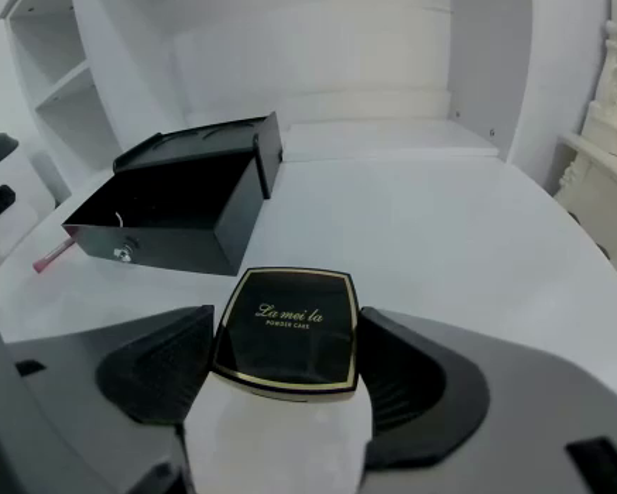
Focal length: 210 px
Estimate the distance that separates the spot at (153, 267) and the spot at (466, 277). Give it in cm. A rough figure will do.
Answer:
Close to 30 centimetres.
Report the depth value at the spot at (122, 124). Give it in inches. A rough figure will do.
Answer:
Roughly 10 inches from the viewpoint.
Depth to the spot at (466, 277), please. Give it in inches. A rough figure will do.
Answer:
7 inches or so.
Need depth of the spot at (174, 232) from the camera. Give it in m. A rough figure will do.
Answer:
0.15 metres or so.
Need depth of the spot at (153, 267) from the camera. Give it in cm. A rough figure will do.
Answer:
19 centimetres.
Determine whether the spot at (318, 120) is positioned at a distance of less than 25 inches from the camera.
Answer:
yes
